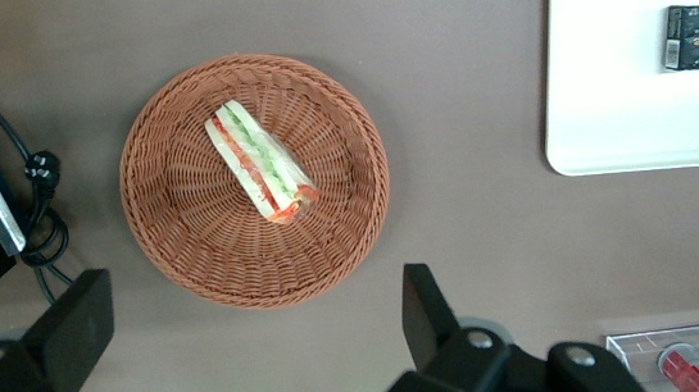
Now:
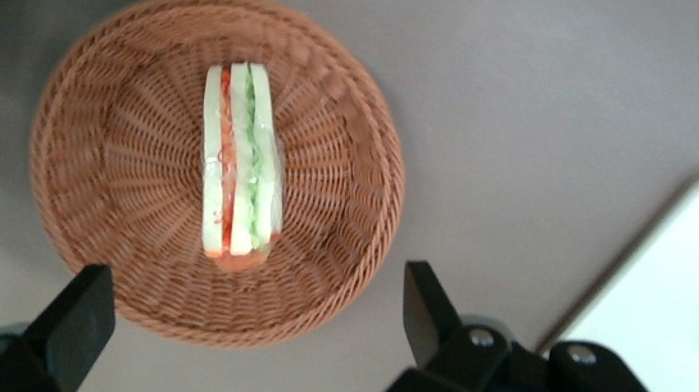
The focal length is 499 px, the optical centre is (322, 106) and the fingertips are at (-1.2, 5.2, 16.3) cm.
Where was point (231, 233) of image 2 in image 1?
[275, 200]
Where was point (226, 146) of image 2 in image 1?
[242, 158]
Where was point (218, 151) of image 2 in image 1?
[239, 164]
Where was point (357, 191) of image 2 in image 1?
[345, 132]
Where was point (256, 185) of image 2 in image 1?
[272, 166]
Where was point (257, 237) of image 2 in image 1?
[289, 191]
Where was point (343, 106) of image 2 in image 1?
[297, 89]
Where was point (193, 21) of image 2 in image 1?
[174, 103]
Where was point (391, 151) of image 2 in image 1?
[339, 93]
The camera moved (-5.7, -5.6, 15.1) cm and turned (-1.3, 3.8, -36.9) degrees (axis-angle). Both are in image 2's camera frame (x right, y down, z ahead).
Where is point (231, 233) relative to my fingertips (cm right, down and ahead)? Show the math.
Match in image 1: (275, 200)
Lens distortion: small
With the camera's turn undone = (275, 200) rotated by (1.3, -3.8, 36.9) degrees = (200, 132)
Parallax in y = 132 − 233 = -101 px
Pixels from centre = 132 − 106 = 26 px
Depth = (focal length × move down − pixels from centre × move ahead) / parallax = (499 × (-5.6) − 26 × 15.1) / (-101) = (-2794.4 − 392.6) / (-101) = -3187 / (-101) = 31.6 cm
Right of the camera = (x − centre x) × depth / focal length = (231 − 322) × 31.6 / 499 = -5.8 cm
Down from the camera = (y − centre y) × depth / focal length = (233 − 106) × 31.6 / 499 = 8.0 cm
From the fingertips = (right, down, depth) − fingertips = (-5.8, 8.0, 31.6) − (-1.2, 5.2, 16.3) = (-4.6, 2.8, 15.3) cm
Between the fingers? no
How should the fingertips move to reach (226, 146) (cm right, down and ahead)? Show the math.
Match in image 1: (242, 158)
Lens distortion: small
With the camera's turn undone = (242, 158) rotated by (1.3, -3.8, 36.9) degrees = (198, 78)
Parallax in y = 78 − 146 = -68 px
Pixels from centre = 78 − 106 = -28 px
Depth = (focal length × move down − pixels from centre × move ahead) / parallax = (499 × (-5.6) − (-28) × 15.1) / (-68) = (-2794.4 − (-422.8)) / (-68) = -2371.6 / (-68) = 34.9 cm
Right of the camera = (x − centre x) × depth / focal length = (226 − 322) × 34.9 / 499 = -6.7 cm
Down from the camera = (y − centre y) × depth / focal length = (146 − 106) × 34.9 / 499 = 2.8 cm
From the fingertips = (right, down, depth) − fingertips = (-6.7, 2.8, 34.9) − (-1.2, 5.2, 16.3) = (-5.5, -2.4, 18.6) cm
Between the fingers? no
